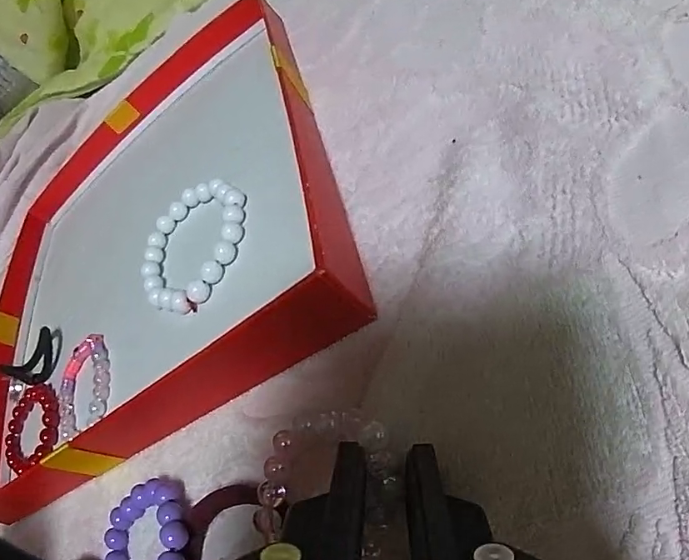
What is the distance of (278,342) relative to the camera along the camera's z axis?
15.4 cm

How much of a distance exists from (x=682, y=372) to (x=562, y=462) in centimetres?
3.6

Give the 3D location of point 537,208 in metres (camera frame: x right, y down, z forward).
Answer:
(0.058, -0.022, 0.145)

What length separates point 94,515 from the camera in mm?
190

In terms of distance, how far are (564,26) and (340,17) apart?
0.488 feet

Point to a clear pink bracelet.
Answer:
(326,446)

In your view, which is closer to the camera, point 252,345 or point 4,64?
point 252,345

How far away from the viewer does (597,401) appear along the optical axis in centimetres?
10.8

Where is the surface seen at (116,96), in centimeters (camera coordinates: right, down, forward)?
(-26.1, -21.2, 51.7)

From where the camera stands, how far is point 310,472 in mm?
138

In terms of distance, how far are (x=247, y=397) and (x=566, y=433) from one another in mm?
104

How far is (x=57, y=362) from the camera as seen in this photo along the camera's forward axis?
0.869 feet

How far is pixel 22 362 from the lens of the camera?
0.30 meters

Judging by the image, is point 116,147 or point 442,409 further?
point 116,147

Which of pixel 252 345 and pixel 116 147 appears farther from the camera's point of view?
pixel 116 147

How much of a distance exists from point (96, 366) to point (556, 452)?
0.670 feet

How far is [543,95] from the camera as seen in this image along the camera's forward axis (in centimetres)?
16.6

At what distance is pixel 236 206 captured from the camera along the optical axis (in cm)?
21.4
